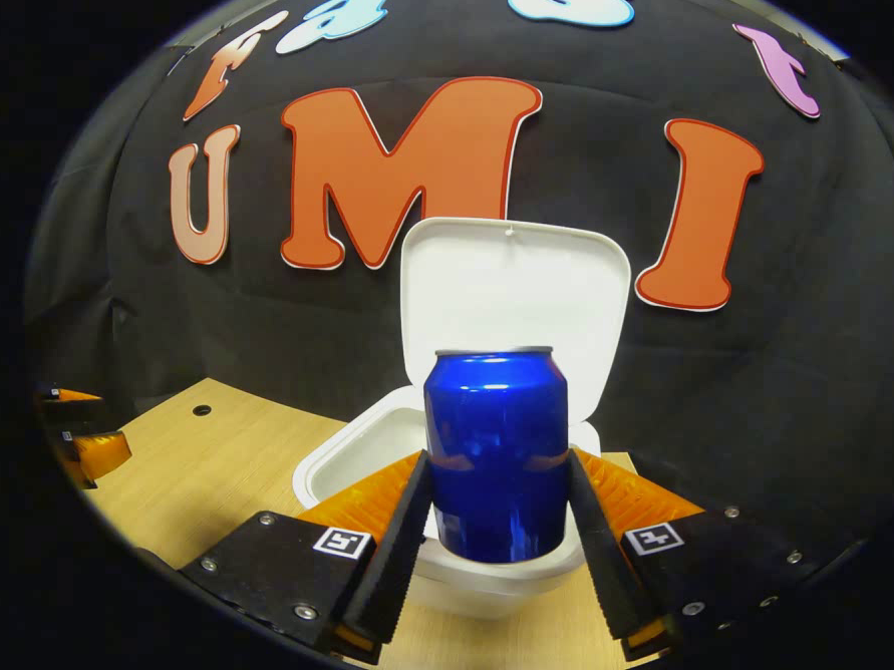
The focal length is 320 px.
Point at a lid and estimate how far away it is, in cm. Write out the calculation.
Position in the image: (511, 282)
Opposite edges: (401, 289), (618, 335)
Size in pixels = √((618 - 401)² + (335 - 289)²) = 222 px
True size ≈ 18.7 cm
Distance from the camera = focal length · true size / size in pixels = 320 · 18.7 / 222 = 27.0 cm
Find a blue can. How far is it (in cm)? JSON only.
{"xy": [493, 390], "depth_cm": 10.5}
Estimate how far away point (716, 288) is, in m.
0.37
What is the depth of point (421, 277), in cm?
26.2
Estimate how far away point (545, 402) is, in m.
0.11
